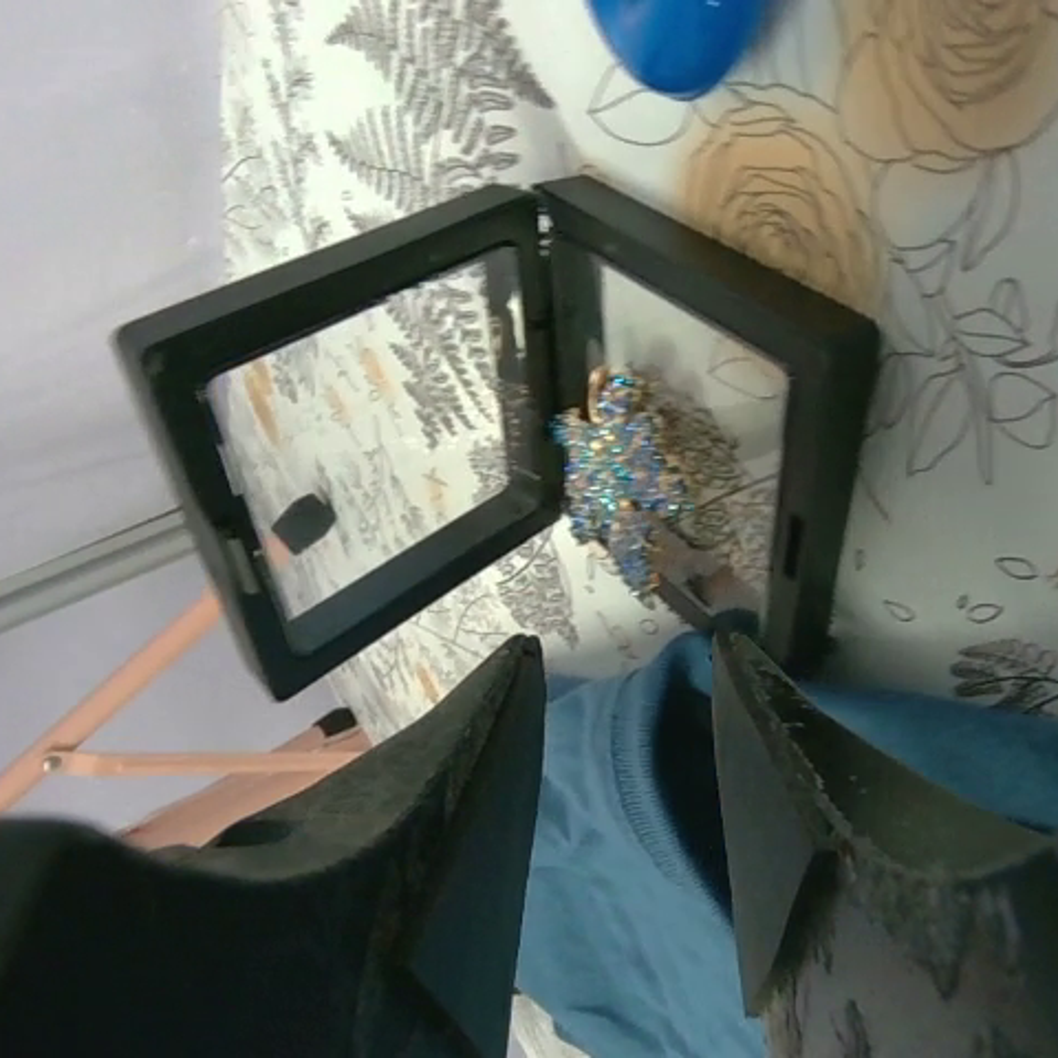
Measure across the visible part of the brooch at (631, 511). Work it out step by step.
Actual size ≈ 3.5 cm
Edges: (587, 400), (659, 580)
Apparent size = √((659 - 587)² + (580 - 400)²) = 194 px
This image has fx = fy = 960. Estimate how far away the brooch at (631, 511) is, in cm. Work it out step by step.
Distance from the camera = focal length · actual size / apparent size = 960 · 3.5 / 194 = 17.3 cm
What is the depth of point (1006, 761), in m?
0.12
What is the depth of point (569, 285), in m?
0.17
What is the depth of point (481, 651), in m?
0.33
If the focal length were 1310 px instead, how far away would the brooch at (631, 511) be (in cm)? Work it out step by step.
Distance from the camera = focal length · actual size / apparent size = 1310 · 3.5 / 194 = 23.6 cm
